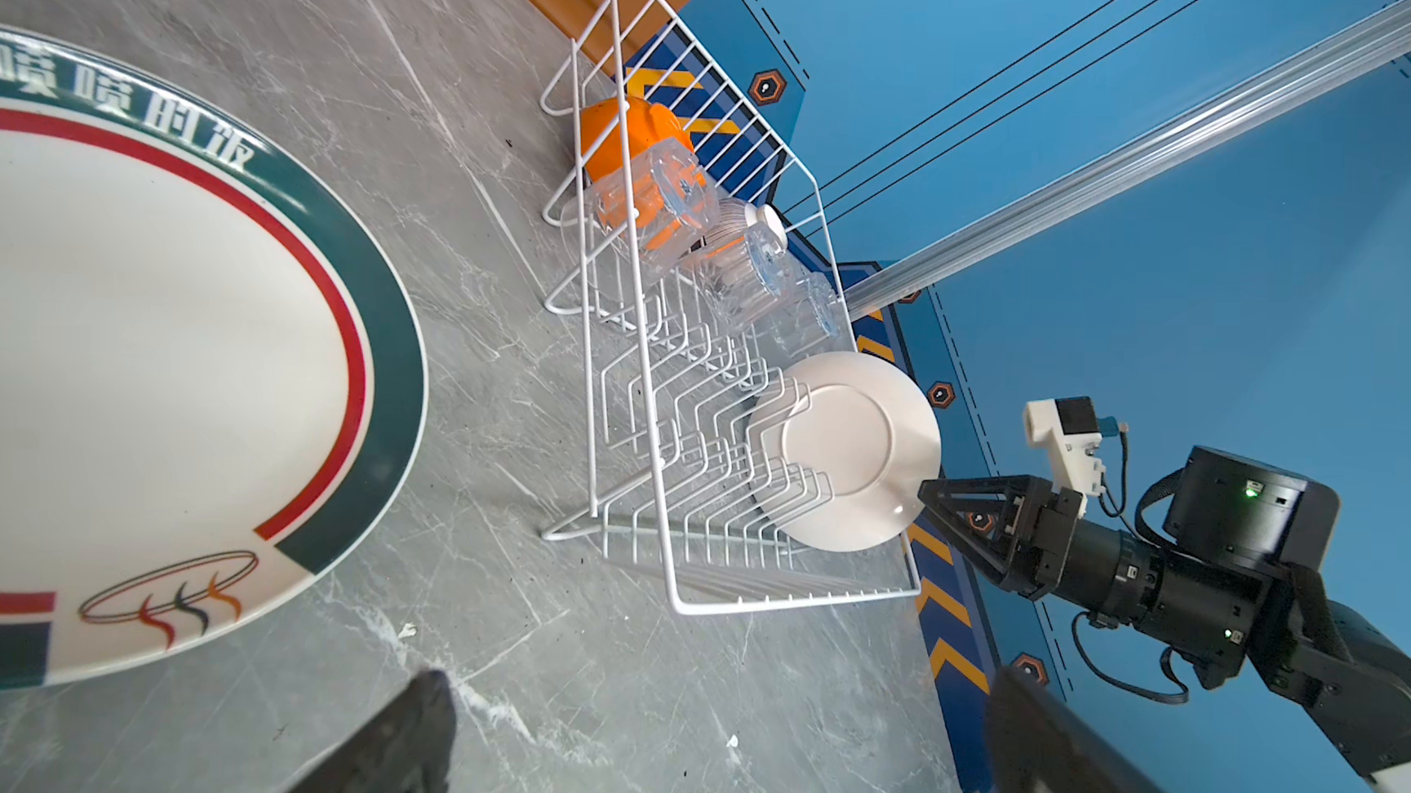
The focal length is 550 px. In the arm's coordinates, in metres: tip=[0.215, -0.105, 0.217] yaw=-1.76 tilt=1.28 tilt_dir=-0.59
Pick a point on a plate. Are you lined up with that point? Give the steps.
Plate: pixel (197, 384)
Going straight down, the gripper lands at: (251, 763)
Error right in the image ≈ -0.069 m
Error up in the image ≈ 0.113 m
Image right, in the arm's axes = (cos(yaw), sin(yaw)) = (cos(-1.76), sin(-1.76)) = (-0.188, -0.982)
Image up, in the arm's axes = (-sin(yaw), cos(yaw)) = (0.982, -0.188)
Move = error right × image right + error up × image up = -0.069 × (-0.188, -0.982) + 0.113 × (0.982, -0.188) = (0.124, 0.047) m
New position = tip + move = (0.215, -0.105) + (0.124, 0.047) = (0.339, -0.058) m
Distance to move = √(0.124² + 0.047²) = 0.133 m
Lined up (within 0.02 m)? 0.133 ≥ 0.02, so no
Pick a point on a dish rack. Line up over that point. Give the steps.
Dish rack: pixel (692, 520)
Going straight down, the gripper lands at: (251, 763)
Error right in the image ≈ 0.232 m
Error up in the image ≈ 0.160 m
Image right, in the arm's axes = (cos(yaw), sin(yaw)) = (cos(-1.76), sin(-1.76)) = (-0.188, -0.982)
Image up, in the arm's axes = (-sin(yaw), cos(yaw)) = (0.982, -0.188)
Move = error right × image right + error up × image up = 0.232 × (-0.188, -0.982) + 0.160 × (0.982, -0.188) = (0.114, -0.258) m
New position = tip + move = (0.215, -0.105) + (0.114, -0.258) = (0.329, -0.363) m
Distance to move = √(0.114² + (-0.258)²) = 0.282 m
Lined up to begin with (within 0.02 m)? 0.282 ≥ 0.02, so no
